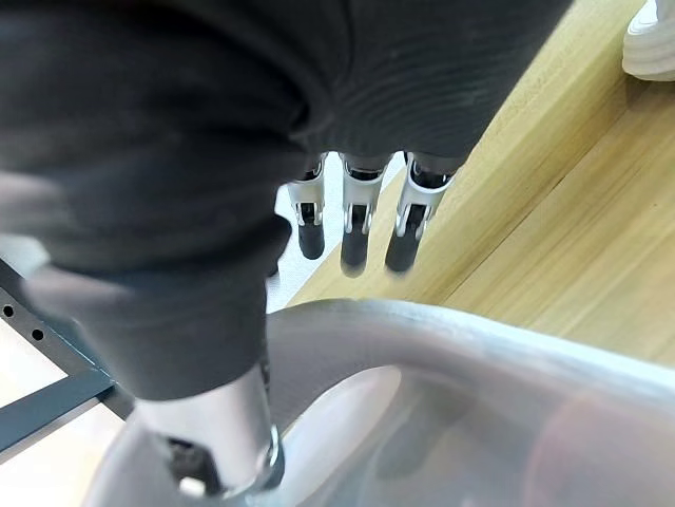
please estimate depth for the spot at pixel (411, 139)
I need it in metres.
Roughly 0.076 metres from the viewpoint.
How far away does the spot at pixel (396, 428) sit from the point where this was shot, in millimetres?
Somewhere near 128 millimetres.
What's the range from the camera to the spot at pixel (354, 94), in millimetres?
Its depth is about 59 millimetres.
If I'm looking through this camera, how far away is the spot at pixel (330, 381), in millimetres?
122 millimetres or so.
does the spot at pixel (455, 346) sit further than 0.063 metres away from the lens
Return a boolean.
True
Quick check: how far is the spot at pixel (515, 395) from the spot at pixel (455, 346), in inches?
About 1.0 inches apart.
